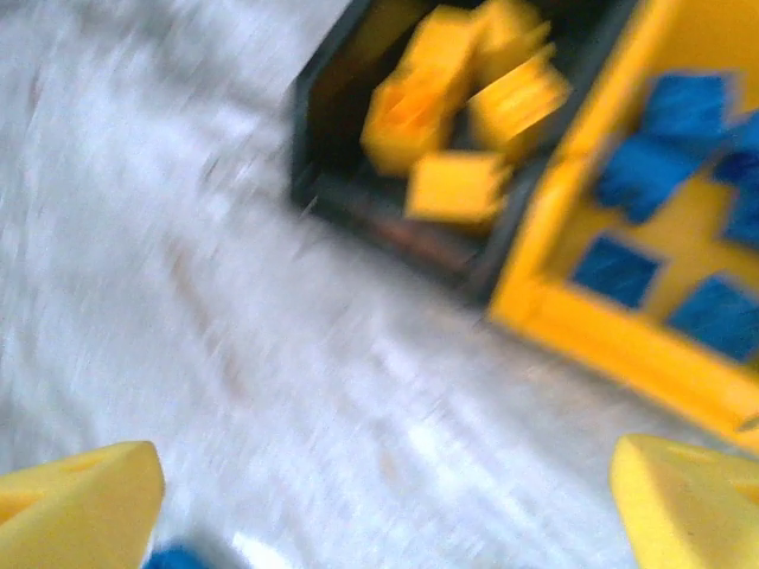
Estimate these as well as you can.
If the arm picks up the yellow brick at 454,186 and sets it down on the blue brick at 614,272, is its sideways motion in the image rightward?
Yes.

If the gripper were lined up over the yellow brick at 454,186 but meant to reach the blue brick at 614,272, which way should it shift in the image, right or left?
Right.

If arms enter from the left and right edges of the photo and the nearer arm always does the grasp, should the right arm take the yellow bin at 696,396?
Yes.

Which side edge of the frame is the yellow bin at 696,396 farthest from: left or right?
Left.

